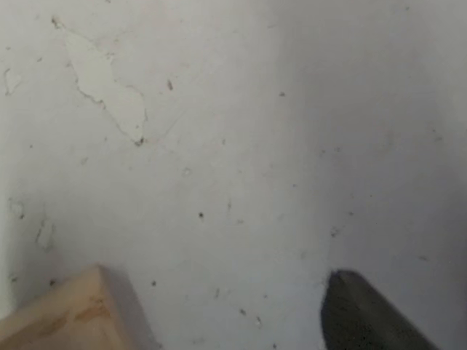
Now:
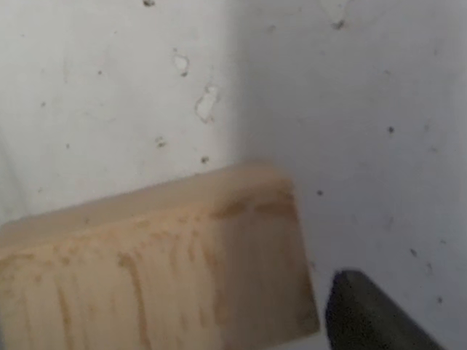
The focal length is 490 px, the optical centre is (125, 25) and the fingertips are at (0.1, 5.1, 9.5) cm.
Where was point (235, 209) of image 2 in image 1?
[58, 324]
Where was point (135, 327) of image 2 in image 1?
out of view
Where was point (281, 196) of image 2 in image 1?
[94, 301]
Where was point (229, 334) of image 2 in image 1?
out of view
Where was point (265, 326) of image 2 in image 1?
out of view
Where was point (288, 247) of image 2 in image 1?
[108, 341]
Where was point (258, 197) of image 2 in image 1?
[75, 308]
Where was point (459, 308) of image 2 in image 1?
[292, 348]
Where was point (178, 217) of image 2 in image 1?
[13, 344]
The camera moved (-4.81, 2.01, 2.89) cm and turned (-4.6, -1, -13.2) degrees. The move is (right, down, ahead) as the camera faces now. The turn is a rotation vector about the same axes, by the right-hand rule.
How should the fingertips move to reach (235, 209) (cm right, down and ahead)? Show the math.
Match in image 1: (58, 324)
Lens distortion: small
Corrected for the turn = (58, 324) rotated by (4.6, 1, 13.2) degrees = (10, 251)
Shift in x = 10 - 235 = -225 px
Pixels from centre = 10 - 125 = -115 px
Depth = (focal length × move right - pixels from centre × move ahead) / shift = (490 × (-4.81) - (-115) × 2.89) / (-225) = (-2356.9 - (-332.35)) / (-225) = -2024.55 / (-225) = 9.0 cm
Right of the camera ≈ 2.0 cm
Down from the camera ≈ 3.2 cm
Offset = (right, down, depth) - fingertips = (2.0, 3.2, 9.0) - (0.1, 5.1, 9.5) = (1.9, -1.9, -0.5) cm
Would closing now pinch that exact spot? no
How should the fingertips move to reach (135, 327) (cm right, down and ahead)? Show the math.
Match in image 1: out of view, so can't triangulate
Depth by eye ≈ 9.2 cm
Right of the camera ≈ 0.2 cm
Down from the camera ≈ 5.3 cm
Offset = (right, down, depth) - fingertips = (0.2, 5.3, 9.2) - (0.1, 5.1, 9.5) = (0.1, 0.2, -0.3) cm
Would closing now pinch that exact spot? yes
